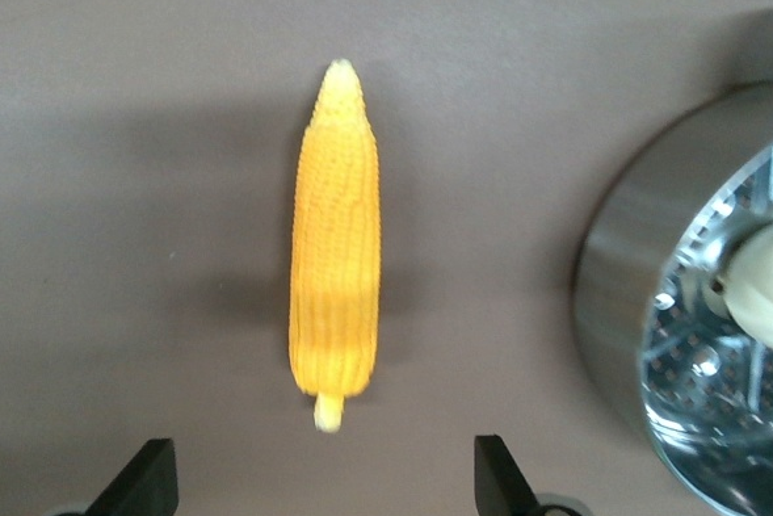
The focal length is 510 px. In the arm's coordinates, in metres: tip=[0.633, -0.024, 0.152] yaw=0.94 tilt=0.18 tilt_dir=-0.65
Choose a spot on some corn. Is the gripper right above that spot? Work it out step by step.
Corn: at (335, 273)
Spot straight below the gripper: (337, 313)
Offset right in the image ≈ 0.000 m
Offset up in the image ≈ 0.022 m
Image right, in the arm's axes = (cos(yaw), sin(yaw)) = (cos(0.94), sin(0.94)) = (0.590, 0.808)
Image up, in the arm's axes = (-sin(yaw), cos(yaw)) = (-0.808, 0.590)
Move = offset right × image right + offset up × image up = 0.000 × (0.590, 0.808) + 0.022 × (-0.808, 0.590) = (-0.018, 0.013) m
Goal = tip + move = (0.633, -0.024) + (-0.018, 0.013) = (0.615, -0.011) m
Length of the move = √((-0.018)² + 0.013²) = 0.022 m
Lined up (within 0.02 m)? 0.022 ≥ 0.02, so no
